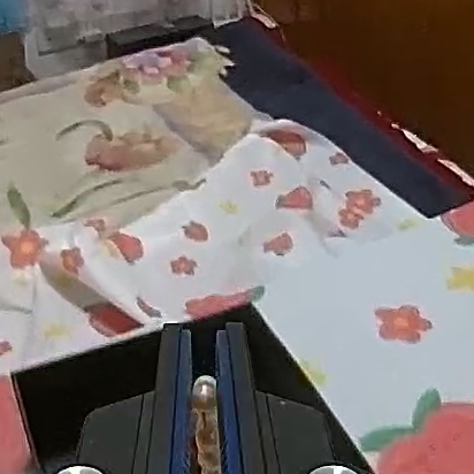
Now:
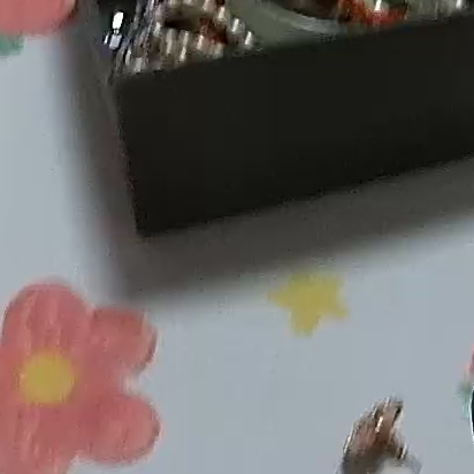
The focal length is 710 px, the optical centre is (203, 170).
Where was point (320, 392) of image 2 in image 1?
out of view
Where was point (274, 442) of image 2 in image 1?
out of view
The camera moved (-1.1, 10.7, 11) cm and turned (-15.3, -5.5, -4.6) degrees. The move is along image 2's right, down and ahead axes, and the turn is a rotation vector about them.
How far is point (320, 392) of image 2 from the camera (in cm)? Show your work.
Same point in image 1: out of view, so can't triangulate
Depth ≈ 15.6 cm
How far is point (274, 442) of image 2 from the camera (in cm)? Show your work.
Same point in image 1: out of view, so can't triangulate
Depth ≈ 14.8 cm
